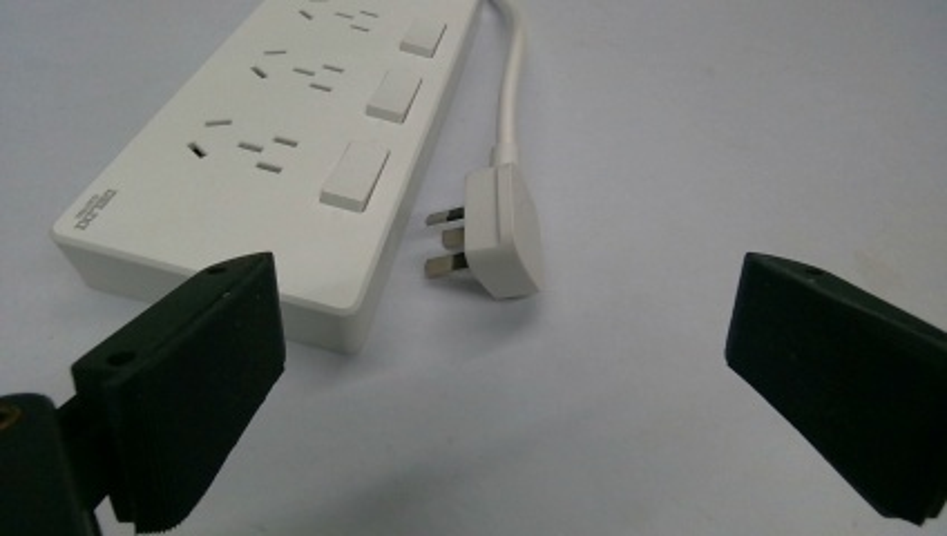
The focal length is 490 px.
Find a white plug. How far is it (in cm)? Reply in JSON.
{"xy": [499, 235], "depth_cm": 14.1}
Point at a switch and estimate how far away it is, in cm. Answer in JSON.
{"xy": [347, 188], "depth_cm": 15.0}
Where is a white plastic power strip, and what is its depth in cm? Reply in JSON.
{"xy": [273, 164], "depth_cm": 15.3}
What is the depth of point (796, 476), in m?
0.15
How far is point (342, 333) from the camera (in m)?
0.14
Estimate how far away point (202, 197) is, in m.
0.14
